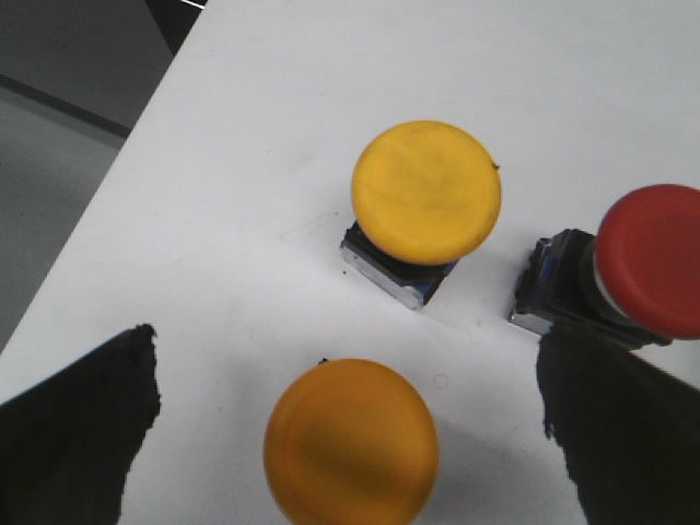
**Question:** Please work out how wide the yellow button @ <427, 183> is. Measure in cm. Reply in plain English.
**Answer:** Best guess: 3.7cm.

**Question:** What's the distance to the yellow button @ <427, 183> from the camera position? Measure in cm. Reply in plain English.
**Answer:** 13.4cm from the camera.

